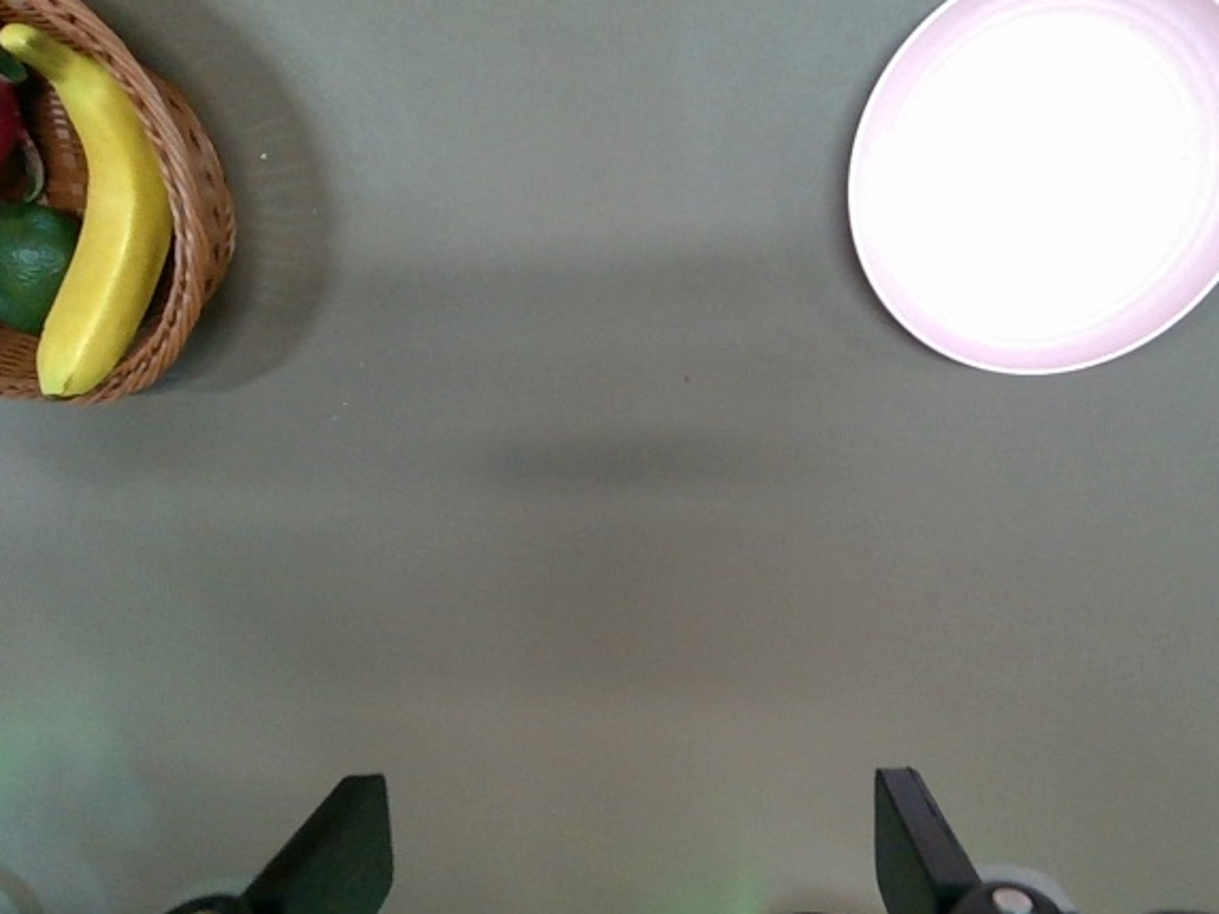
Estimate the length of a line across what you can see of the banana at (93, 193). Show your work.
Real size: about 16.8 cm
Edges: (77, 53), (113, 366)
Apparent size = sqrt((113 - 77)^2 + (366 - 53)^2) = 315 px
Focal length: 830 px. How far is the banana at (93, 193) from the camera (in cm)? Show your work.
Depth = focal length * real size / apparent size = 830 * 16.8 / 315 = 44.3 cm
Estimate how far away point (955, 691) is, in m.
0.54
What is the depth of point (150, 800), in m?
0.73
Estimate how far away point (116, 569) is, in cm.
63.5
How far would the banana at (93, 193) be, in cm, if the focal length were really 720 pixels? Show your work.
Depth = focal length * real size / apparent size = 720 * 16.8 / 315 = 38.4 cm
